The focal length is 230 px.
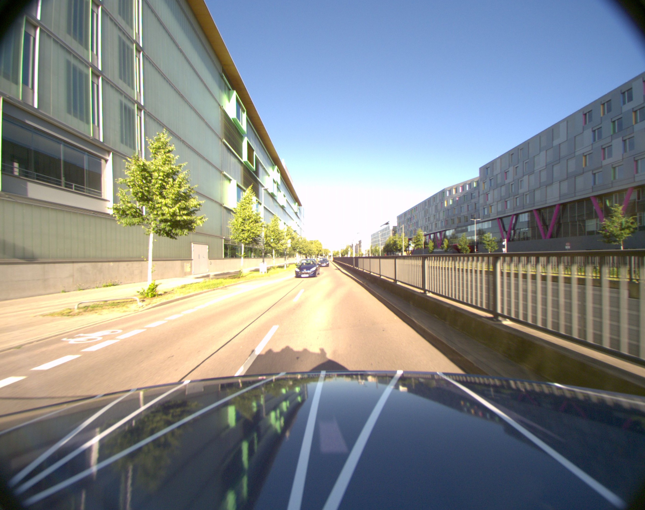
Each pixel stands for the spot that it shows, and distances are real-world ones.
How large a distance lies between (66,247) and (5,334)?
21.5 feet

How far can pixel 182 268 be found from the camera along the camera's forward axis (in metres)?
17.8

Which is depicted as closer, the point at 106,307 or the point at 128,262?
the point at 106,307

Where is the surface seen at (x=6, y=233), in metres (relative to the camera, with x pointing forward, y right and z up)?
(8.19, -11.49, 0.88)

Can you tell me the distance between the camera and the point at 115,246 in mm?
12326

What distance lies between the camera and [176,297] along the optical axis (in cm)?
999

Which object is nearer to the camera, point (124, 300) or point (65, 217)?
point (124, 300)

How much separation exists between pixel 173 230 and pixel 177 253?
8.25 meters

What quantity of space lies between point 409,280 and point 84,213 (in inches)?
579

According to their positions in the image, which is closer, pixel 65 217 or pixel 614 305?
pixel 614 305

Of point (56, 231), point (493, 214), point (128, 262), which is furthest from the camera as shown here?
point (493, 214)

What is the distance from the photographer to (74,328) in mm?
5910

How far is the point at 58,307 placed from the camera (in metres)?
7.88

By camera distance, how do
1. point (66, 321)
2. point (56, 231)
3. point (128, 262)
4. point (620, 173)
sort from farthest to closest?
point (620, 173) → point (128, 262) → point (56, 231) → point (66, 321)

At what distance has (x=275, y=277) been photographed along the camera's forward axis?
64.9ft

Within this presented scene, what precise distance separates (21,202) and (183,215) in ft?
19.0

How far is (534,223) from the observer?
169 ft

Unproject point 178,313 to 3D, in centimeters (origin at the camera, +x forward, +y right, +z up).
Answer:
(754, -485, -185)

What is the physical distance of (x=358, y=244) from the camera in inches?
824

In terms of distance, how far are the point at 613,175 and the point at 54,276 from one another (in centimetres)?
6553

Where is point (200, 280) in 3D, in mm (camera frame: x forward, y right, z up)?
(16194, -8781, -1663)

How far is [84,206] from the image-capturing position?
10851mm

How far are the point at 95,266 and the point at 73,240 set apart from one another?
146cm
